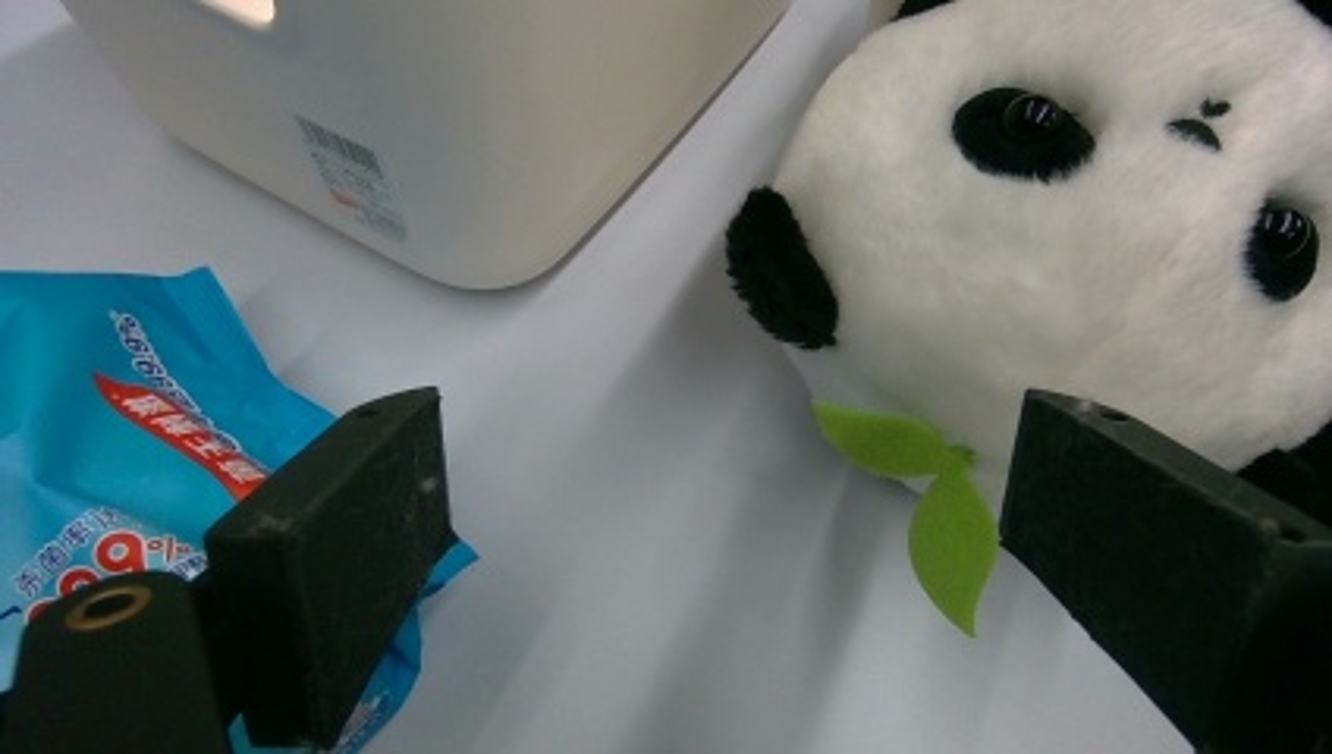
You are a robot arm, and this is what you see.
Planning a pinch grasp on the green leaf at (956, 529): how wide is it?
1.9 centimetres
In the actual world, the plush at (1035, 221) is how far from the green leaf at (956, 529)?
6.2 centimetres
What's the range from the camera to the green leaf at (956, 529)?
14.0 centimetres
